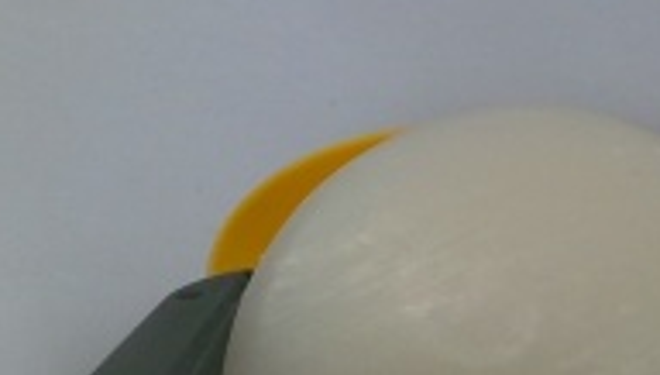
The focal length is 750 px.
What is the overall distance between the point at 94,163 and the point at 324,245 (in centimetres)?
16.7

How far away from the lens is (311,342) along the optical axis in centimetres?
7.3

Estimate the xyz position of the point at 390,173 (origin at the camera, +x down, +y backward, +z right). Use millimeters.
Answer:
(-1, -79, 7)

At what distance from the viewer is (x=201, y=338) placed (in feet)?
0.27

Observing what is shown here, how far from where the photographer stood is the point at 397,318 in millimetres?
69

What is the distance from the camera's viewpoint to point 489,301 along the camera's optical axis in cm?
6.7

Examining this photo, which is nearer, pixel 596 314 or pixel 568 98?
pixel 596 314

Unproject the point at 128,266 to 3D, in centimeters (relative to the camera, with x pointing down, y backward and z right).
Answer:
(2.2, -21.2, -5.3)

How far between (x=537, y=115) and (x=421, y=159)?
15 mm

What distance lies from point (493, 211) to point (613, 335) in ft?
0.05

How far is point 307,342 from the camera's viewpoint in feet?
0.24

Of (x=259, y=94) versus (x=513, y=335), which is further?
(x=259, y=94)

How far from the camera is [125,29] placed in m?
0.25

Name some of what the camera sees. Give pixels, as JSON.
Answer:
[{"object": "yellow cup", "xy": [283, 204]}]

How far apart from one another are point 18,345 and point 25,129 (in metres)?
0.07

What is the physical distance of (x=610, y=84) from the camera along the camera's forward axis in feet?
0.63

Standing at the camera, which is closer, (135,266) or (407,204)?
(407,204)

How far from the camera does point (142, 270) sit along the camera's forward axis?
21.0 centimetres
